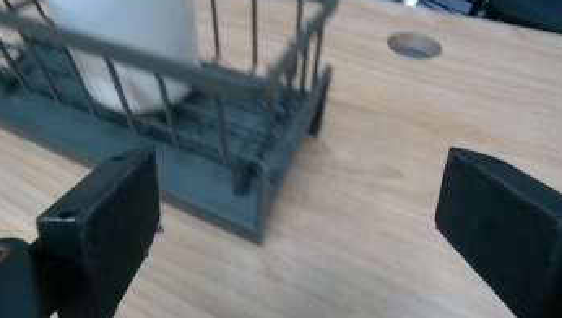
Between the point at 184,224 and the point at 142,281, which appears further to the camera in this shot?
the point at 184,224

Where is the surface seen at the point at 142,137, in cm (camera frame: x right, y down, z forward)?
(-8.6, -1.4, 21.4)

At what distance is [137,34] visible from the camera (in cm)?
15.2

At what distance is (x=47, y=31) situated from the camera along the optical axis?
14.3 centimetres

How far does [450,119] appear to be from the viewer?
267 mm

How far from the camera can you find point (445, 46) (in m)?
0.34

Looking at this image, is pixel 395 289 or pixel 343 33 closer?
pixel 395 289

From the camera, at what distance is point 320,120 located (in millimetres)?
240

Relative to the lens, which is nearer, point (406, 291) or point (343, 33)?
point (406, 291)

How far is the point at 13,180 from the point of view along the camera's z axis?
0.21 meters

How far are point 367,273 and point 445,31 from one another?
0.28m

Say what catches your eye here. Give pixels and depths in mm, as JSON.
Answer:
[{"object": "cup", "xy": [121, 12], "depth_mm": 143}, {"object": "basket", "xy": [260, 200], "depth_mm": 166}]

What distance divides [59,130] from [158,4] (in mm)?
126

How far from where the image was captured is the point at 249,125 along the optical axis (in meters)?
0.21

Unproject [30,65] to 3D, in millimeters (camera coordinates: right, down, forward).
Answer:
(-185, -69, 247)

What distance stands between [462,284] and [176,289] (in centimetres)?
14.3

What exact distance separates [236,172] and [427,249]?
11.1 cm

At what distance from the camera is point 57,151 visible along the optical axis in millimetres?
225
